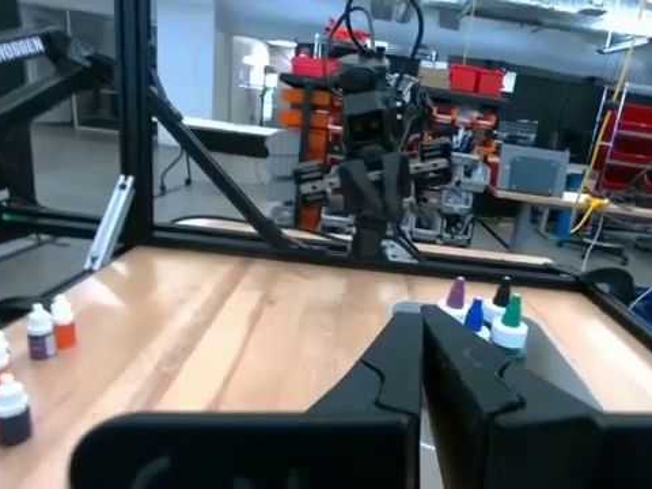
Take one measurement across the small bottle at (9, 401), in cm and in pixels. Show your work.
Physical size ≈ 4.9 cm
Edges: (5, 375), (17, 445)
Size in pixels = √((17 - 5)² + (445 - 375)²) = 71 px
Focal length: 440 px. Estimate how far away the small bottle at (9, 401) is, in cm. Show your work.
Distance from the camera = focal length · physical size / size in pixels = 440 · 4.9 / 71 = 30.4 cm
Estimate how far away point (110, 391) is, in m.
0.356
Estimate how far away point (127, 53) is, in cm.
59.2
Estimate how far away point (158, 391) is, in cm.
36.3
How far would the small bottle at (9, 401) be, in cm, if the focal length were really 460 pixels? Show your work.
Distance from the camera = focal length · physical size / size in pixels = 460 · 4.9 / 71 = 31.7 cm
